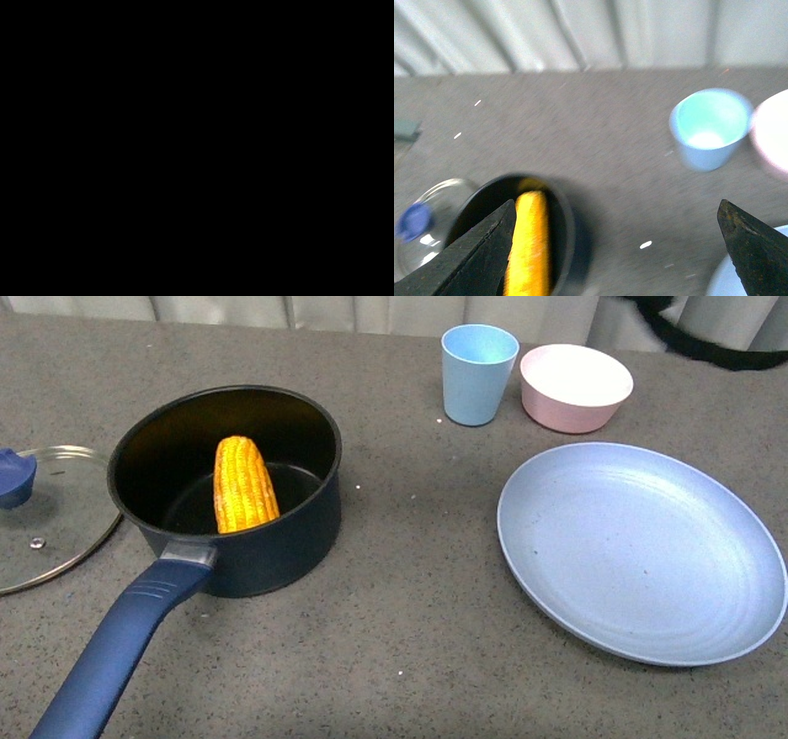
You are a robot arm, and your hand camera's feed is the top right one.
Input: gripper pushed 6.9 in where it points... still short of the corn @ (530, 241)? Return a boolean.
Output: false
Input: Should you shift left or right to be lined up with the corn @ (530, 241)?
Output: left
